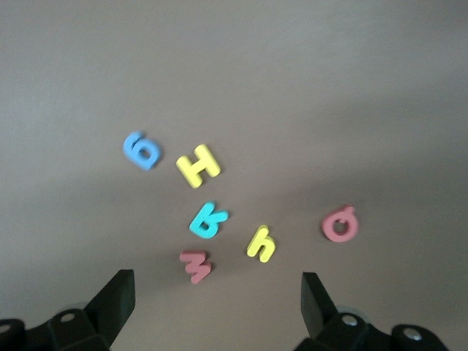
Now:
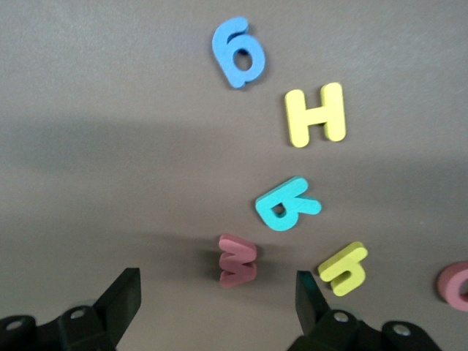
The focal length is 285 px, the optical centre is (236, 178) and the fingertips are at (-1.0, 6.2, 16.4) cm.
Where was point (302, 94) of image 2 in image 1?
[185, 158]
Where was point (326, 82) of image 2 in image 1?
[196, 146]
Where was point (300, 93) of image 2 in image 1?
[183, 158]
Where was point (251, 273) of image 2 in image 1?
[207, 268]
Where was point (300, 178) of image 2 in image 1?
[207, 203]
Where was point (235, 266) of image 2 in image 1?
[195, 268]
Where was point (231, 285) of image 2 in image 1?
[198, 281]
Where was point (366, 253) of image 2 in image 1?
[267, 230]
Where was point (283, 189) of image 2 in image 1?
[200, 212]
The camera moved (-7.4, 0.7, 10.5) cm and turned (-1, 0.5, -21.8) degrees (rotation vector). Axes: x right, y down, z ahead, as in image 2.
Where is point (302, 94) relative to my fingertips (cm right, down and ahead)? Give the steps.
In image 1: (185, 158)
Lens distortion: small
With the camera's turn undone = (185, 158) rotated by (1, -0.5, 21.8) degrees = (194, 135)
Disparity in x = 194 − 302 = -108 px
Pixels from centre = 194 − 236 = -42 px
Depth = (focal length × move right − pixels from centre × move ahead) ÷ disparity = (285 × (-7.4) − (-42) × 10.5) ÷ (-108) = (-2109 − (-441)) ÷ (-108) = -1668 ÷ (-108) = 15.4 cm
Right of the camera = (x − centre x) × depth ÷ focal length = (302 − 236) × 15.4 ÷ 285 = 3.6 cm
Down from the camera = (y − centre y) × depth ÷ focal length = (94 − 178) × 15.4 ÷ 285 = -4.5 cm
From the fingertips = (right, down, depth) − fingertips = (3.6, -4.5, 15.4) − (-1.0, 6.2, 16.4) = (4.6, -10.7, -1.0) cm
If I closed now, would that point be between the fingertips? no
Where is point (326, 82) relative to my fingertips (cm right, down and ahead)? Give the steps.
In image 1: (196, 146)
Lens distortion: small
With the camera's turn undone = (196, 146) rotated by (1, -0.5, 21.8) degrees = (209, 128)
Disparity in x = 209 − 326 = -117 px
Pixels from centre = 209 − 236 = -27 px
Depth = (focal length × move right − pixels from centre × move ahead) ÷ disparity = (285 × (-7.4) − (-27) × 10.5) ÷ (-117) = (-2109 − (-283.5)) ÷ (-117) = -1825.5 ÷ (-117) = 15.6 cm
Right of the camera = (x − centre x) × depth ÷ focal length = (326 − 236) × 15.6 ÷ 285 = 4.9 cm
Down from the camera = (y − centre y) × depth ÷ focal length = (82 − 178) × 15.6 ÷ 285 = -5.3 cm
From the fingertips = (right, down, depth) − fingertips = (4.9, -5.3, 15.6) − (-1.0, 6.2, 16.4) = (5.9, -11.5, -0.8) cm
If I closed now, would that point be between the fingertips? no
